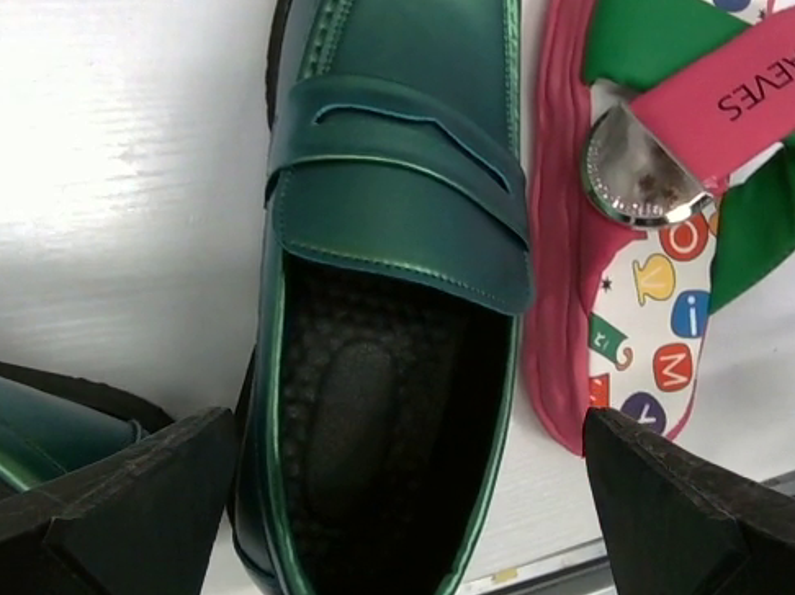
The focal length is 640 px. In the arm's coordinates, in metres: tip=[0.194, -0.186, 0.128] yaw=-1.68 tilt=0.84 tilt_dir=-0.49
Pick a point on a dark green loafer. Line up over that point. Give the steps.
Dark green loafer: at (398, 265)
Going straight down, the gripper lands at: (322, 367)
Gap right in the picture: about 0.008 m
Gap up in the picture: about 0.036 m
Picture right, in the arm's axes = (cos(yaw), sin(yaw)) = (cos(-1.68), sin(-1.68)) = (-0.109, -0.994)
Picture up, in the arm's axes = (-sin(yaw), cos(yaw)) = (0.994, -0.109)
Move = gap right * picture right + gap up * picture up = 0.008 * (-0.109, -0.994) + 0.036 * (0.994, -0.109) = (0.035, -0.012) m
New position = tip + move = (0.194, -0.186) + (0.035, -0.012) = (0.229, -0.198) m
Distance to move = sqrt(0.035^2 + (-0.012)^2) = 0.037 m
Lined up before the move (within 0.02 m)? 0.037 >= 0.02, so no
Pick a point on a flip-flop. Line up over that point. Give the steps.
Flip-flop: at (630, 188)
Going straight down, the gripper lands at: (322, 367)
Gap right in the picture: about 0.110 m
Gap up in the picture: about 0.063 m
Picture right, in the arm's axes = (cos(yaw), sin(yaw)) = (cos(-1.68), sin(-1.68)) = (-0.109, -0.994)
Picture up, in the arm's axes = (-sin(yaw), cos(yaw)) = (0.994, -0.109)
Move = gap right * picture right + gap up * picture up = 0.110 * (-0.109, -0.994) + 0.063 * (0.994, -0.109) = (0.051, -0.116) m
New position = tip + move = (0.194, -0.186) + (0.051, -0.116) = (0.245, -0.302) m
Distance to move = sqrt(0.051^2 + (-0.116)^2) = 0.127 m
Lined up before the move (within 0.02 m)? 0.127 >= 0.02, so no
